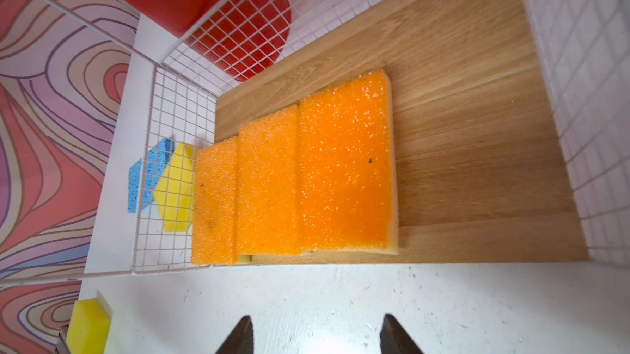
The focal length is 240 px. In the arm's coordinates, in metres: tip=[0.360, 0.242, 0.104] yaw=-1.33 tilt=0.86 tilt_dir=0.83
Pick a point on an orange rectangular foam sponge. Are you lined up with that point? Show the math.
Orange rectangular foam sponge: at (346, 150)
Going straight down, the gripper lands at: (381, 292)
Offset right in the image ≈ -0.007 m
Offset up in the image ≈ 0.090 m
Image right, in the arm's axes = (cos(yaw), sin(yaw)) = (cos(-1.33), sin(-1.33)) = (0.238, -0.971)
Image up, in the arm's axes = (-sin(yaw), cos(yaw)) = (0.971, 0.238)
Move = offset right × image right + offset up × image up = -0.007 × (0.238, -0.971) + 0.090 × (0.971, 0.238) = (0.086, 0.028) m
Target = tip + move = (0.360, 0.242) + (0.086, 0.028) = (0.446, 0.270) m
Length of the move = √(0.086² + 0.028²) = 0.090 m
Lined up (within 0.02 m)? 0.090 ≥ 0.02, so no
